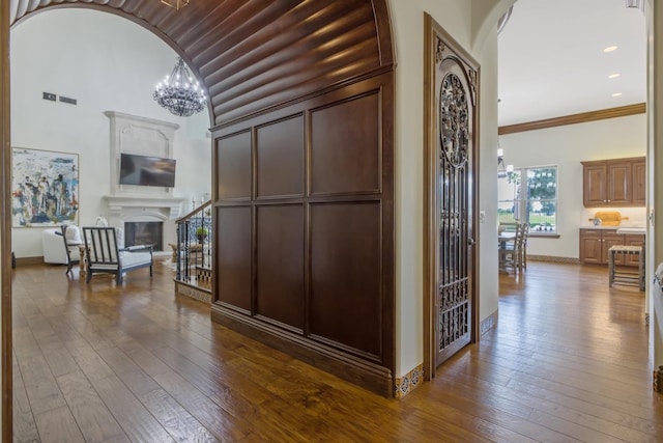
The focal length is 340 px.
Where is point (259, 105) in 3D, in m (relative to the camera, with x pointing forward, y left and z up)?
(3.15, 0.66, 1.07)

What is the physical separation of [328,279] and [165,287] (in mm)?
3931

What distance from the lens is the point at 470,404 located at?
82.0 inches

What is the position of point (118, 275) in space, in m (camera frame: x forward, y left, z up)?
(5.67, 3.53, -0.89)

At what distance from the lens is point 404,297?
7.23 feet

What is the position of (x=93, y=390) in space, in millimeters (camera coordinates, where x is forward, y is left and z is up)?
(2238, 1557, -1106)

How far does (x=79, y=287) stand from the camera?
531cm

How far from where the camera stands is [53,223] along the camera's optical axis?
7895mm

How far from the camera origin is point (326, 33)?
2.36m

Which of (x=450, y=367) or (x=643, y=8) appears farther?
(x=643, y=8)

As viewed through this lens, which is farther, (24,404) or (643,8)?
(643,8)

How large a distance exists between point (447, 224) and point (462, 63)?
138 centimetres

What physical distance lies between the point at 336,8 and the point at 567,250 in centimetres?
862

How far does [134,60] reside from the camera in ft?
30.0

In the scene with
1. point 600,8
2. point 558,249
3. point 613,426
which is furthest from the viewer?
point 558,249

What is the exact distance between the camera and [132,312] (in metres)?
4.02

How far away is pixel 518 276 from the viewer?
6332 millimetres

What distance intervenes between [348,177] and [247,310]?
175 centimetres

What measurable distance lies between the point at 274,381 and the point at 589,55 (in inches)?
249

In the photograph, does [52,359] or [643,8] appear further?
[643,8]

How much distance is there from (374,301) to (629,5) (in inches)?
166

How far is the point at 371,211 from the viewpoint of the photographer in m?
2.29

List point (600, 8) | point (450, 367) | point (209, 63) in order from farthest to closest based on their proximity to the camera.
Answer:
point (600, 8) > point (209, 63) > point (450, 367)
